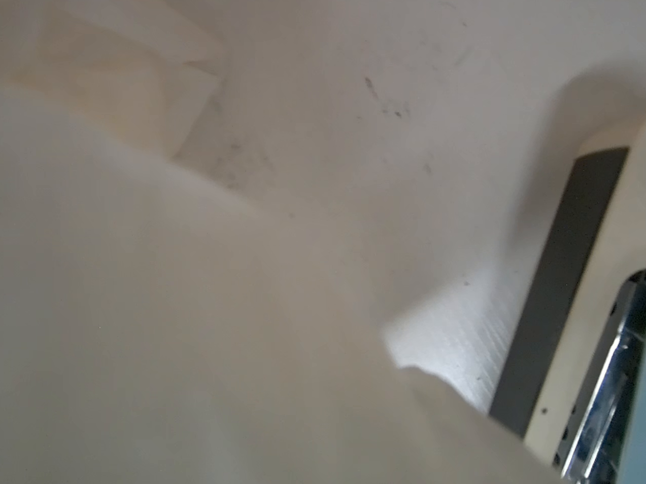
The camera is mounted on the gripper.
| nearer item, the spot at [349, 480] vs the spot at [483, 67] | the spot at [349, 480] |
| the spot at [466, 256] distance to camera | 14.7 cm |
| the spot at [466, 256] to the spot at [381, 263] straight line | 3.9 cm |
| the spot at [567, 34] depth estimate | 12.7 cm |
